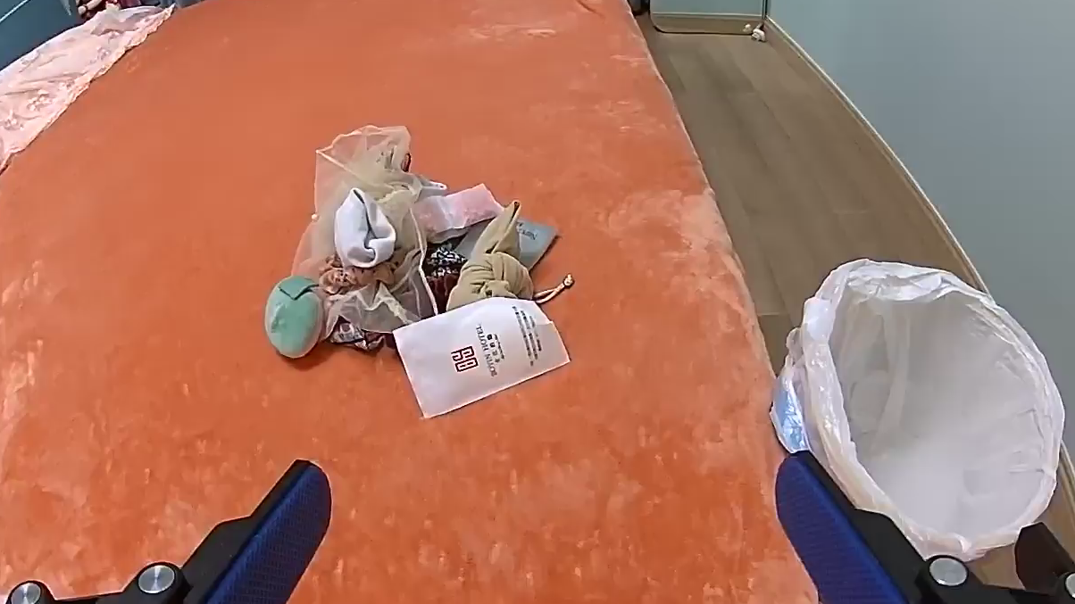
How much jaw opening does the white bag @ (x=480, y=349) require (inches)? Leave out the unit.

2.6

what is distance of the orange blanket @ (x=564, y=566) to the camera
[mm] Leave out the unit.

302

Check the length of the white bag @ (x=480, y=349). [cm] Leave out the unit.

10.6

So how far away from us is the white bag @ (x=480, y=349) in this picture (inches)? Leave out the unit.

14.8

